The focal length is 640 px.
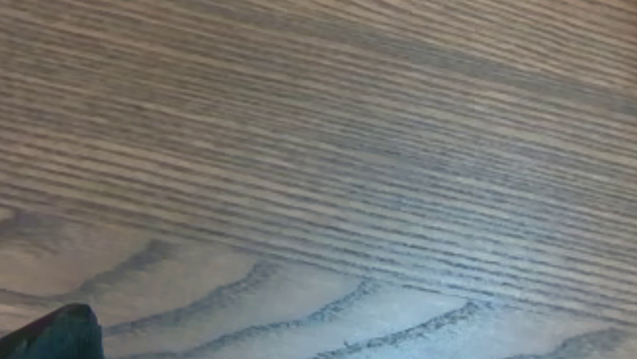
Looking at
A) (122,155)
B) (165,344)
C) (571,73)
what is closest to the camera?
(165,344)

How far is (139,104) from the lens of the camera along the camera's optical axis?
0.675ft

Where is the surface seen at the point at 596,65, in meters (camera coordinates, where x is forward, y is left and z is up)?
(0.230, -0.107, 0.044)

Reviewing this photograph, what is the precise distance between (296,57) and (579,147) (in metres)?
0.104

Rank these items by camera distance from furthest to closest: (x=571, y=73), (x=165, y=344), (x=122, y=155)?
(x=571, y=73), (x=122, y=155), (x=165, y=344)

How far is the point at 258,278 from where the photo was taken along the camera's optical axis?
18.7 centimetres

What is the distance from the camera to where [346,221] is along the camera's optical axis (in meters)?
0.196

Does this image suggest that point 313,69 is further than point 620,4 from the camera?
No

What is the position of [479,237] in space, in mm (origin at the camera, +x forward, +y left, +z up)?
(197, -51, -18)

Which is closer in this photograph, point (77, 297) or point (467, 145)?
point (77, 297)

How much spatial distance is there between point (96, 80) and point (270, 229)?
7.3 centimetres

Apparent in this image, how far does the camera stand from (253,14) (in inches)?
8.82

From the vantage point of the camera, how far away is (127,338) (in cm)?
17.8

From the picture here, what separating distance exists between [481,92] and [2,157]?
0.494ft

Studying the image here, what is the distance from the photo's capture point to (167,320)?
0.181 metres

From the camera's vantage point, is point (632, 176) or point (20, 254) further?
point (632, 176)

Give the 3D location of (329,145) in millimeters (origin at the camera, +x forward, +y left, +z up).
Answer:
(206, -4, 11)

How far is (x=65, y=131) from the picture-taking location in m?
0.200

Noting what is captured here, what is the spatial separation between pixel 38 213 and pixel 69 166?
0.61 inches

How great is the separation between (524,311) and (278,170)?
0.086 meters

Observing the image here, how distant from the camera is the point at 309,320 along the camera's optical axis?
18.4cm

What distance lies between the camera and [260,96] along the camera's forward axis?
0.692 ft

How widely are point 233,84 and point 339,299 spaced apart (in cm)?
7.8
